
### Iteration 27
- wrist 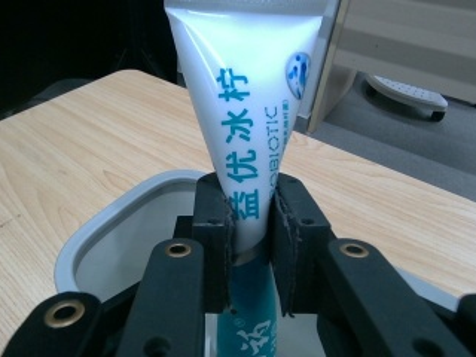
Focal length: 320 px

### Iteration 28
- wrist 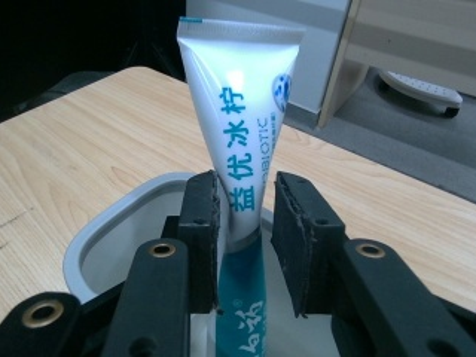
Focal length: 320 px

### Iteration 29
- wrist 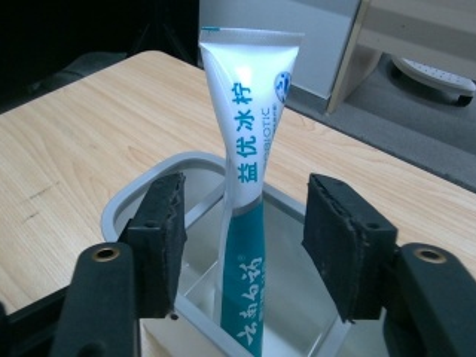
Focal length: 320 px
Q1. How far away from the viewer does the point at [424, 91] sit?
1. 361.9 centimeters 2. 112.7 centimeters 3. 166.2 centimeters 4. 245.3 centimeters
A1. 3. 166.2 centimeters

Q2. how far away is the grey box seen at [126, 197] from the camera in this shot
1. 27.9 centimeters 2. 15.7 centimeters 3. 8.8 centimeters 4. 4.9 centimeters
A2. 2. 15.7 centimeters

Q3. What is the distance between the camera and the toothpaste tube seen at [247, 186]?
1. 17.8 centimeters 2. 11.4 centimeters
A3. 2. 11.4 centimeters

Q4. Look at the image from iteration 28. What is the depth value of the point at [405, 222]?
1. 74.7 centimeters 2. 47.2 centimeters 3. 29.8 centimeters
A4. 3. 29.8 centimeters

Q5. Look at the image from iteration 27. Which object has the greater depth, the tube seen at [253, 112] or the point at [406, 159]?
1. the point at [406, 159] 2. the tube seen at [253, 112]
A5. 1. the point at [406, 159]

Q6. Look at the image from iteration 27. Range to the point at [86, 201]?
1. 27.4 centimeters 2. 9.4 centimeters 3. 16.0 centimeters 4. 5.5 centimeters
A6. 1. 27.4 centimeters

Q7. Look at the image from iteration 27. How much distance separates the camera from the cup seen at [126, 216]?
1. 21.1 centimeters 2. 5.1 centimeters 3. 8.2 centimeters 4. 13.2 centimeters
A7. 4. 13.2 centimeters

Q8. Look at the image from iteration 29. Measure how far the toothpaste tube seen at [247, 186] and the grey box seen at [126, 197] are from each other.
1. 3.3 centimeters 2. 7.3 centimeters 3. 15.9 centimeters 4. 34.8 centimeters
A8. 2. 7.3 centimeters

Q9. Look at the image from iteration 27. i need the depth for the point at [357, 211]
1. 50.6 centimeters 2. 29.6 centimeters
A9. 2. 29.6 centimeters

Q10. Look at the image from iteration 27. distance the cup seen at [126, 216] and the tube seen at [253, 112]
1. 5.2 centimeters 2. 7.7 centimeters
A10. 2. 7.7 centimeters

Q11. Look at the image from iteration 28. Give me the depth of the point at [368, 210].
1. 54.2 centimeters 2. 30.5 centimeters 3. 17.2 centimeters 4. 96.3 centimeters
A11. 2. 30.5 centimeters

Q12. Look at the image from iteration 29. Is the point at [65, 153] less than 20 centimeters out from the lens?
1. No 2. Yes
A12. 1. No

